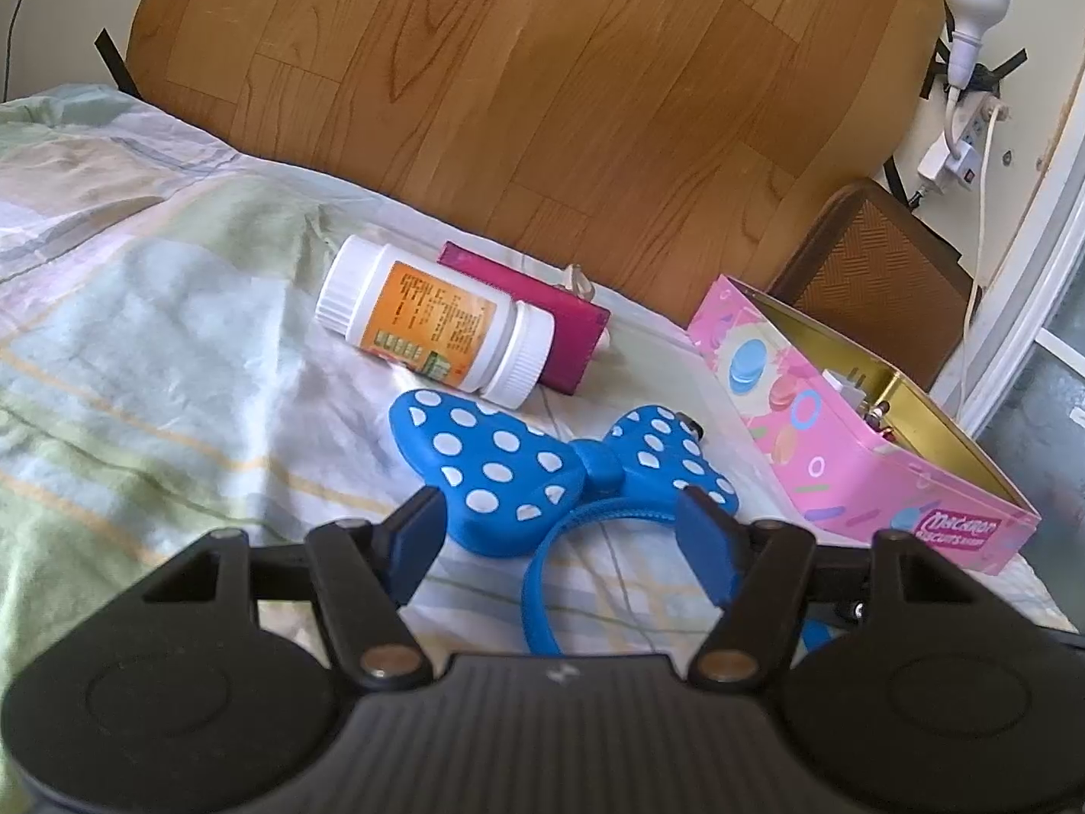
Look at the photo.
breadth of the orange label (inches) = 1.9
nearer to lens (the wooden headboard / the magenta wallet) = magenta wallet
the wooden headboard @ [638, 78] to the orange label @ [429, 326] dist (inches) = 13.9
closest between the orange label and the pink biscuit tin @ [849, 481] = orange label
